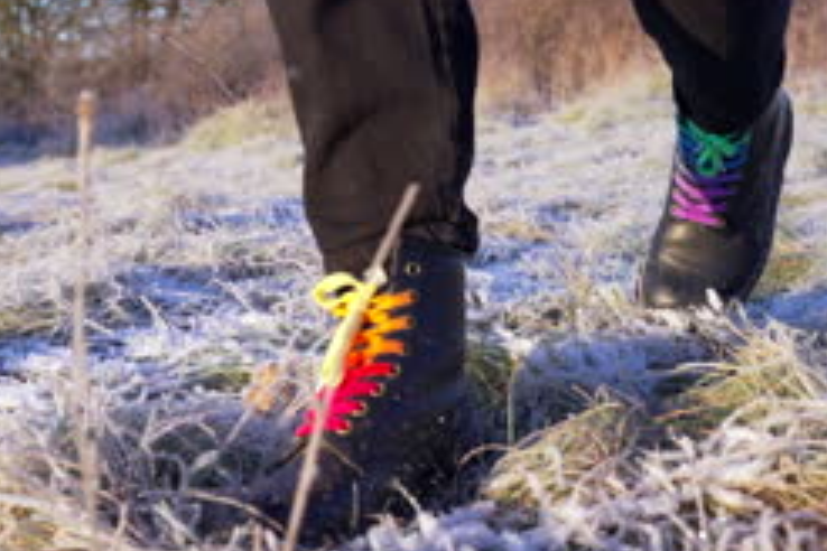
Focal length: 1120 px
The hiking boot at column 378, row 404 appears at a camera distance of 83.1cm.
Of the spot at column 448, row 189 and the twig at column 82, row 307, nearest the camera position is the twig at column 82, row 307.
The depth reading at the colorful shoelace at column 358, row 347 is 84.4cm.
